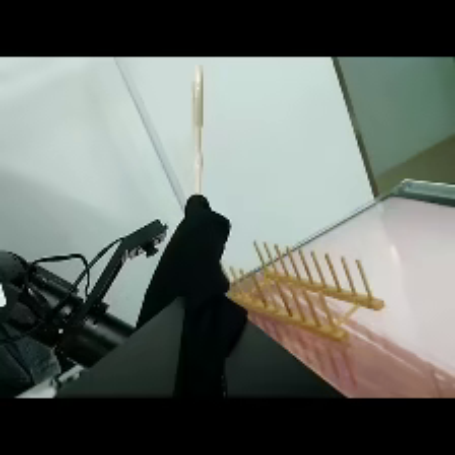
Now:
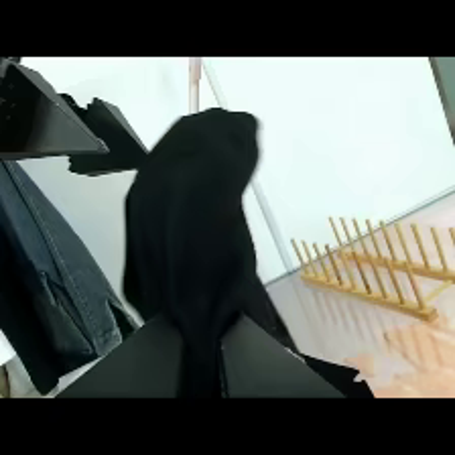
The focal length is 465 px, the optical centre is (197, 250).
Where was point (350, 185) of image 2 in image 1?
[270, 210]
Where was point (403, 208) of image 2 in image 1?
[317, 229]
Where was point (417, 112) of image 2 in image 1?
[326, 144]
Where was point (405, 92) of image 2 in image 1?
[315, 126]
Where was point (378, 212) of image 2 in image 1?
[296, 233]
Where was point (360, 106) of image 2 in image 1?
[277, 139]
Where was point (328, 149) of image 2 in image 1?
[249, 177]
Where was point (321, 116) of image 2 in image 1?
[243, 148]
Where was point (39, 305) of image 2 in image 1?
out of view
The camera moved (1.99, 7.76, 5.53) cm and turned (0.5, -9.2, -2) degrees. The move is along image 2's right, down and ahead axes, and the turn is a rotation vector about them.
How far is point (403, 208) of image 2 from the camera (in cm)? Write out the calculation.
In image 1: (317, 229)
Lens distortion: small
Without the rotation = (317, 229) rotated by (-0.5, 9.2, 2) degrees = (401, 238)
Parallax in y = 238 - 208 = 30 px
Pixels from centre = 238 - 250 = -12 px
Depth = (focal length * move down - pixels from centre * move ahead) / parallax = (465 * 7.76 - (-12) * 5.53) / 30 = (3608.4 - (-66.36)) / 30 = 3674.76 / 30 = 122.5 cm
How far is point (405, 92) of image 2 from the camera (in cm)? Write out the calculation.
In image 1: (315, 126)
Lens distortion: small
Without the rotation = (315, 126) rotated by (-0.5, 9.2, 2) degrees = (403, 129)
Parallax in y = 129 - 92 = 37 px
Pixels from centre = 129 - 250 = -121 px
Depth = (focal length * move down - pixels from centre * move ahead) / parallax = (465 * 7.76 - (-121) * 5.53) / 37 = (3608.4 - (-669.13)) / 37 = 4277.53 / 37 = 115.6 cm
